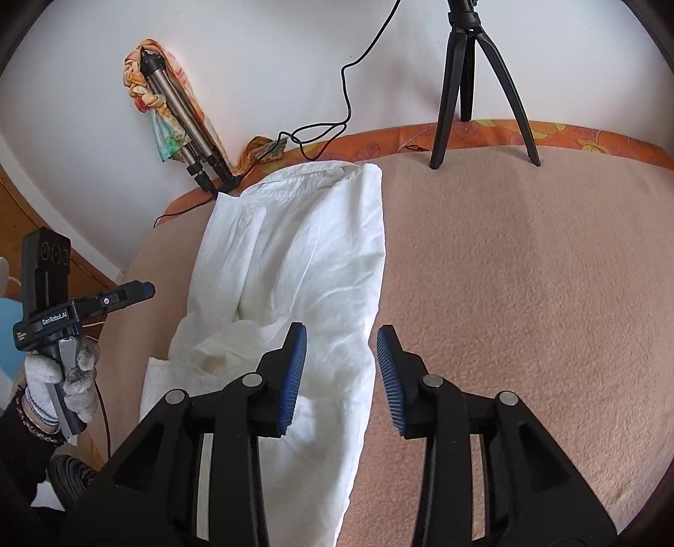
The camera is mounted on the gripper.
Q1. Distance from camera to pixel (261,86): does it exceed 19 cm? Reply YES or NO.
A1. YES.

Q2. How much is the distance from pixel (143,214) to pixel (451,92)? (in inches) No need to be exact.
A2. ~36 in.

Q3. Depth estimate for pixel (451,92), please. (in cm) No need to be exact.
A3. ~18 cm.

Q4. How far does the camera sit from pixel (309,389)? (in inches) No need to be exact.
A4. ~6 in.

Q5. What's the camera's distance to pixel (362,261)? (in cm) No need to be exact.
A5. ~19 cm.

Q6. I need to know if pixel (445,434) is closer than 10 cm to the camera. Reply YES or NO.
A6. YES.

